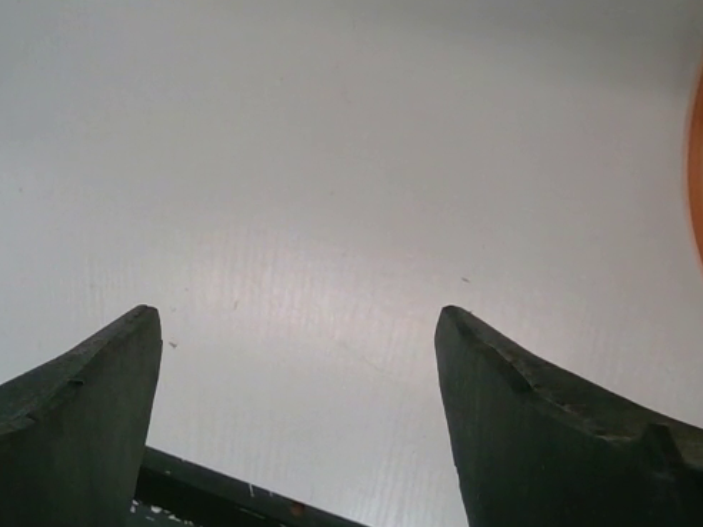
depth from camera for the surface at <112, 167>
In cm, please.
29.5
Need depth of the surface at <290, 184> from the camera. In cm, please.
26.8
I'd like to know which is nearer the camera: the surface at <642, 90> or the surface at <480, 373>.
surface at <480, 373>
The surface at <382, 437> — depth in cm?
29.3
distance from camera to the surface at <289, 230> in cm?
27.6
